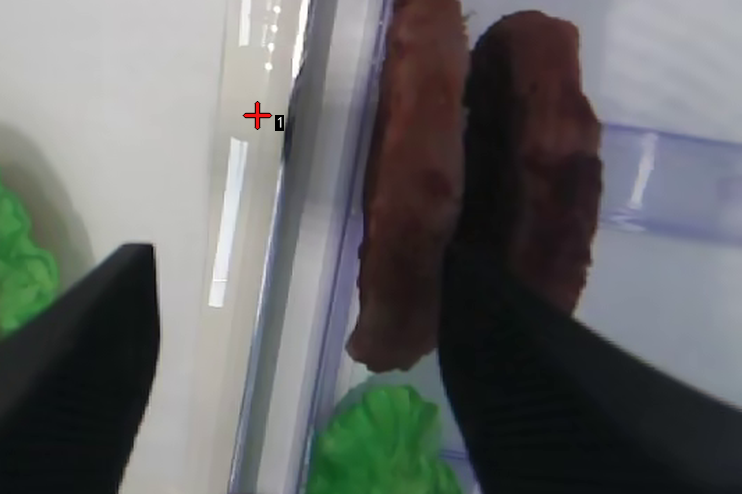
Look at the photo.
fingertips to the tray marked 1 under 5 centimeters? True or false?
False
